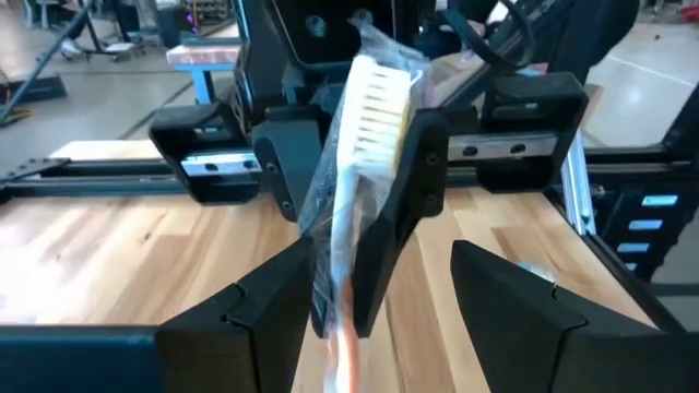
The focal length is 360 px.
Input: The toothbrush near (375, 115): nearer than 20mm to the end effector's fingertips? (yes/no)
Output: No
